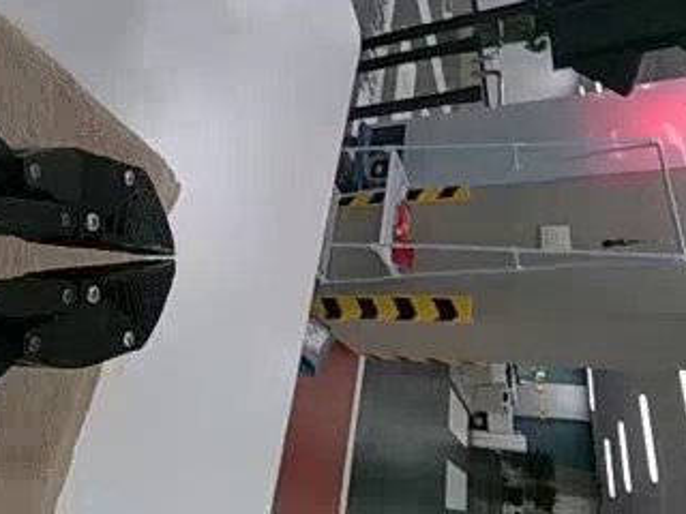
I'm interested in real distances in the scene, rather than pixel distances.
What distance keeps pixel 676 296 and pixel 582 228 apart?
448 mm

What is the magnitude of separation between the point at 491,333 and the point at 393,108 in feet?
3.796

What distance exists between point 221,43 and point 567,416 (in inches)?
564.26

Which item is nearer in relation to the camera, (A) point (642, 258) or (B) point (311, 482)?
(A) point (642, 258)

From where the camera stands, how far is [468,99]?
201.0cm

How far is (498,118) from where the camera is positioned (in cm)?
252.4

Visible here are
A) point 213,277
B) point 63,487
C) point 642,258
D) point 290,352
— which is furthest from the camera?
point 642,258

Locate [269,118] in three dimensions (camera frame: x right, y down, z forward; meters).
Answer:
(-0.077, -0.144, 0.482)

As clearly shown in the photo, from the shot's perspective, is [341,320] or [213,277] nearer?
[213,277]

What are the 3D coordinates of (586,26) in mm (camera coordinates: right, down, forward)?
(894, -848, 1718)

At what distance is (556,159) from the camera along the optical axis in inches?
89.08

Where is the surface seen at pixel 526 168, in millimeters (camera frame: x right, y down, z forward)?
(897, -437, 2300)

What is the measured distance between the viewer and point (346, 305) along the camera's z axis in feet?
7.611

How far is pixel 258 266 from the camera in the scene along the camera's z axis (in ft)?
1.496

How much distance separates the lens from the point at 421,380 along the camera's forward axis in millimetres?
4791

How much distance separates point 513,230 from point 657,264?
57.6 centimetres

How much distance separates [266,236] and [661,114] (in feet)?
8.096

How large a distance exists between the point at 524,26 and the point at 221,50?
1078.1 centimetres

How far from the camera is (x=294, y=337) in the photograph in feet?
1.683

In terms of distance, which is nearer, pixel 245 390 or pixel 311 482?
pixel 245 390

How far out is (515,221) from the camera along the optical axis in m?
2.204

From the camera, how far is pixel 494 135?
2.480m

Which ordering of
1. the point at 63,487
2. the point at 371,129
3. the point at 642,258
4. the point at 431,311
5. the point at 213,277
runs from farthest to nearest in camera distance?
1. the point at 371,129
2. the point at 431,311
3. the point at 642,258
4. the point at 213,277
5. the point at 63,487
